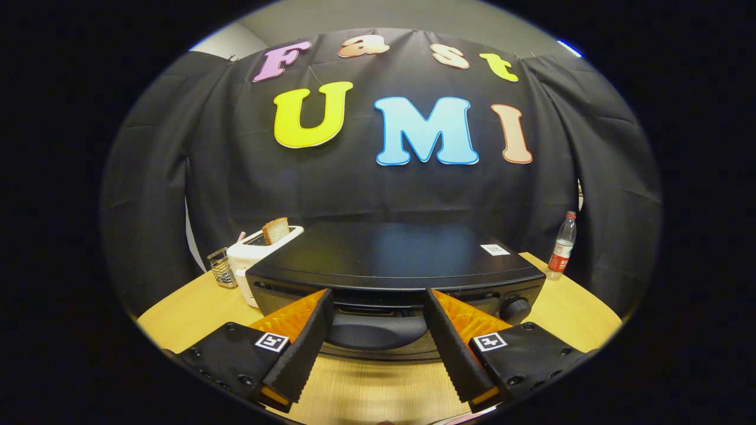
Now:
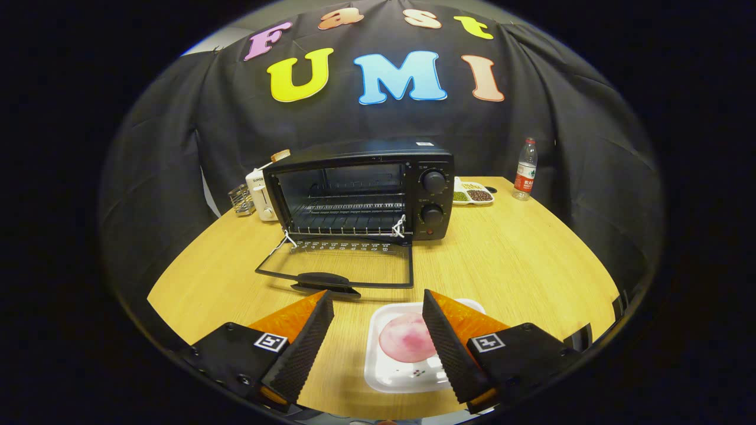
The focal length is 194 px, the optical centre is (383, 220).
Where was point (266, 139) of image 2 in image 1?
[261, 191]
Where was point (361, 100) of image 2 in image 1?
[380, 159]
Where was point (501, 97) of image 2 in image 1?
[529, 157]
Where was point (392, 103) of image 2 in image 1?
[415, 166]
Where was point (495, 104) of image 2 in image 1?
[523, 166]
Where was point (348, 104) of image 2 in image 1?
[363, 161]
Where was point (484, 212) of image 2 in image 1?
hidden
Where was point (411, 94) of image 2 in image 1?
[439, 155]
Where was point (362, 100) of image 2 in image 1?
[381, 159]
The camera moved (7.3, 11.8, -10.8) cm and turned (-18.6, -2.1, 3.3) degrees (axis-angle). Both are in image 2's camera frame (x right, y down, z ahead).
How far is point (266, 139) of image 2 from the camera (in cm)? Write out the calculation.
Same point in image 1: (261, 191)
Lens distortion: too large to triangulate
Depth ≈ 62.9 cm
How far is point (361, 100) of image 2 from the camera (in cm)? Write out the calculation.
Same point in image 1: (380, 159)
Lens distortion: too large to triangulate
Depth ≈ 57.9 cm
